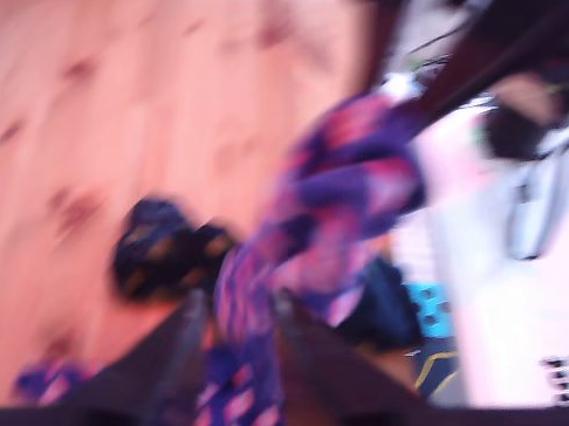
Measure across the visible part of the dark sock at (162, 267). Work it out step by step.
Real size: about 7.6 cm
Opposite edges: (148, 298), (186, 220)
Apparent size = sqrt((186 - 148)^2 + (298 - 220)^2) = 87 px
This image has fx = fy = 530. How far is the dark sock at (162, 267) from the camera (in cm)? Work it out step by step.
Distance = focal length * real size / apparent size = 530 * 7.6 / 87 = 46.3 cm
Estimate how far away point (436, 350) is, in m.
0.44
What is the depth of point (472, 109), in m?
0.56
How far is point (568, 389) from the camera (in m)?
0.41
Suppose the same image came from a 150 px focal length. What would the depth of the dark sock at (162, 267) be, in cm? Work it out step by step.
Distance = focal length * real size / apparent size = 150 * 7.6 / 87 = 13.1 cm
